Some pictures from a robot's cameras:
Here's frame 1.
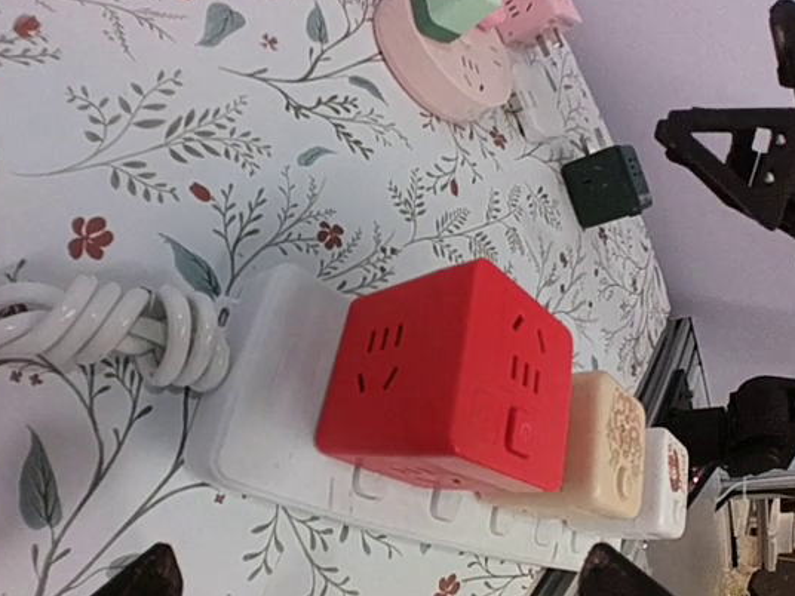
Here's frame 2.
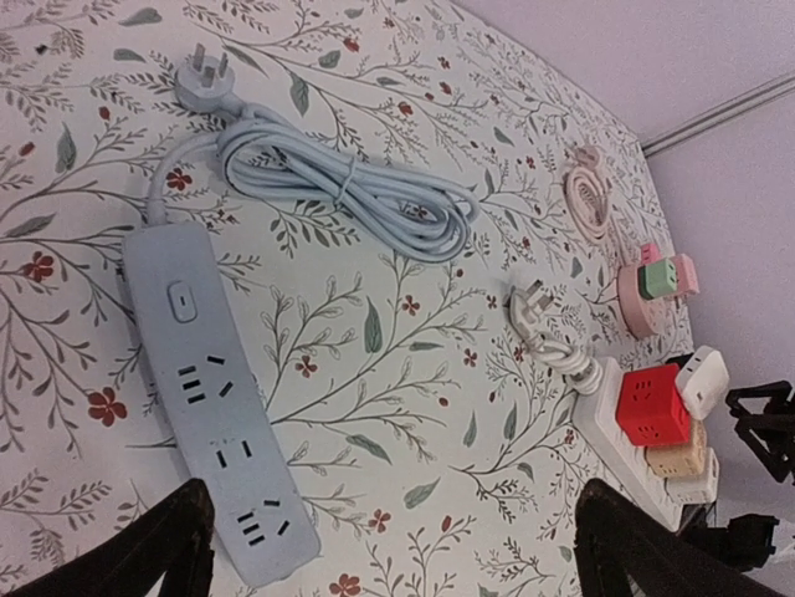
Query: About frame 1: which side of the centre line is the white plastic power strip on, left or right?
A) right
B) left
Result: B
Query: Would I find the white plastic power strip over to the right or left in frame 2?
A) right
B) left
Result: A
